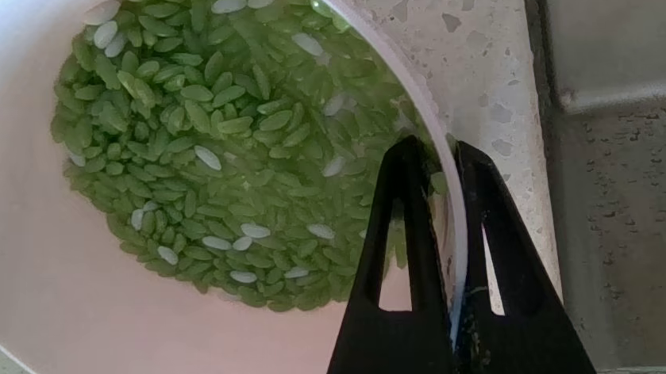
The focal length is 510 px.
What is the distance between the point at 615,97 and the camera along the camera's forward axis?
0.979ft

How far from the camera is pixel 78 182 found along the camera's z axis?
0.571 ft

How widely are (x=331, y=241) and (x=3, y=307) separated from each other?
9.6 centimetres

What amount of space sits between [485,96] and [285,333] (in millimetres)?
99

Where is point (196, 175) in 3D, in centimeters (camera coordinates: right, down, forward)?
(-4.2, -0.4, 16.5)

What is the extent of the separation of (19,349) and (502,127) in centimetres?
15.4

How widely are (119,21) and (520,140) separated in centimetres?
11.8

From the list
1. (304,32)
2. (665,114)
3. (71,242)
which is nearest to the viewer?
(304,32)

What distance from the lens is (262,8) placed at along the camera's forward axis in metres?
0.139

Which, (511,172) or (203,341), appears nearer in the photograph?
(511,172)

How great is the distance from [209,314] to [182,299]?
0.43 inches

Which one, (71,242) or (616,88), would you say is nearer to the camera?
(71,242)

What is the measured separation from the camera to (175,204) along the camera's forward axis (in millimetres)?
171

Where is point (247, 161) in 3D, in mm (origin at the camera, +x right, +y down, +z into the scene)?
(-25, -8, 158)

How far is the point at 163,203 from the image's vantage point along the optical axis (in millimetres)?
172

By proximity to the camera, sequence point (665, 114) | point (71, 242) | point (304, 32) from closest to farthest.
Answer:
point (304, 32), point (71, 242), point (665, 114)

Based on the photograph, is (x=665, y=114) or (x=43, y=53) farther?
(x=665, y=114)

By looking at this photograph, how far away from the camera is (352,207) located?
15.4 centimetres

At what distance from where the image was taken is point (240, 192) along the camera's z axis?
0.164 m

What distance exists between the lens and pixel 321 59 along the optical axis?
0.141 metres

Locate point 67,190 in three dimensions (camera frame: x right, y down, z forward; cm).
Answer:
(-8.5, 0.1, 17.5)

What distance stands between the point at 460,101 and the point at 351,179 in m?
0.039

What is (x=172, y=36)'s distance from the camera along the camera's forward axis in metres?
0.147
